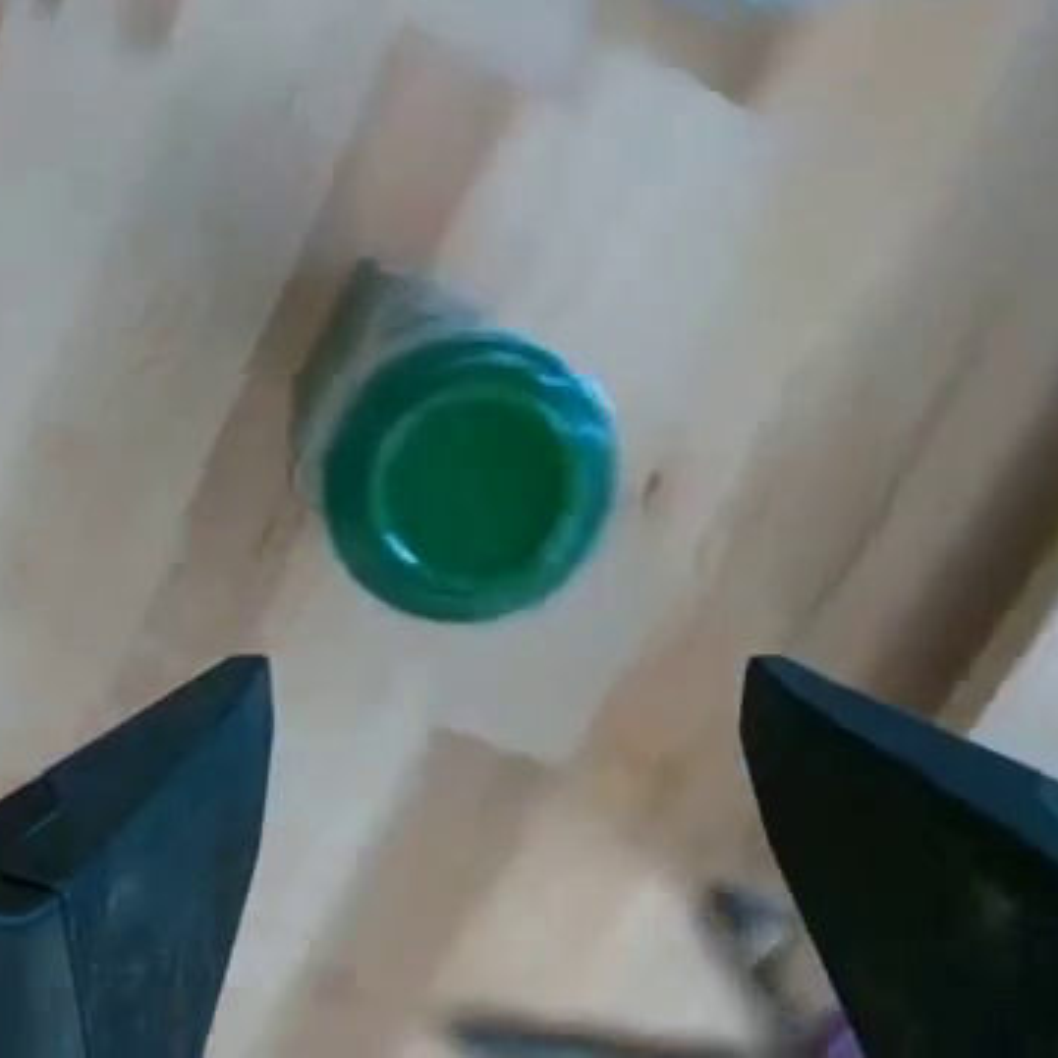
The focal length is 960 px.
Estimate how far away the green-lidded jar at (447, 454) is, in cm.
14.2
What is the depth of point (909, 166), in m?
0.24
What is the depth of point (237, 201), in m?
0.22
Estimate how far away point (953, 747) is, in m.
0.08
